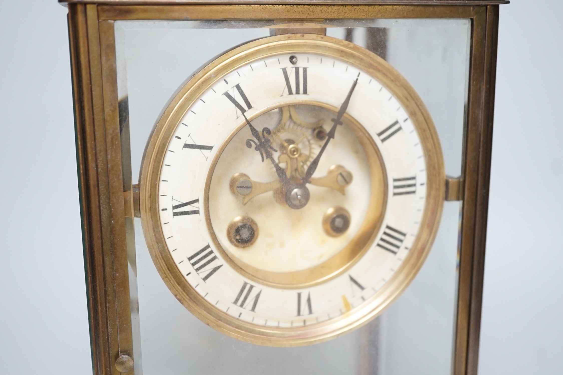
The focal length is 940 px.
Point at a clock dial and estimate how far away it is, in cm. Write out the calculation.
Position in the image: (292, 190)
Opposite edges: (209, 323), (373, 55)
Size in the image = sqrt((373 - 209)**2 + (323 - 55)**2) = 314 px
Real size ~ 11.5 cm
Depth = focal length * real size / size in the image = 940 * 11.5 / 314 = 34.4 cm
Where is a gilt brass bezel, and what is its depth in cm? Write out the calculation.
Position in the image: (185, 104)
Opposite edges: (214, 326), (367, 52)
Size in the image = sqrt((367 - 214)**2 + (326 - 52)**2) = 314 px
Real size ~ 11.3 cm
Depth = focal length * real size / size in the image = 940 * 11.3 / 314 = 33.8 cm
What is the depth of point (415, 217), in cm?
35.5
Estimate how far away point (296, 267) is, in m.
0.356
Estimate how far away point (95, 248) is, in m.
0.322
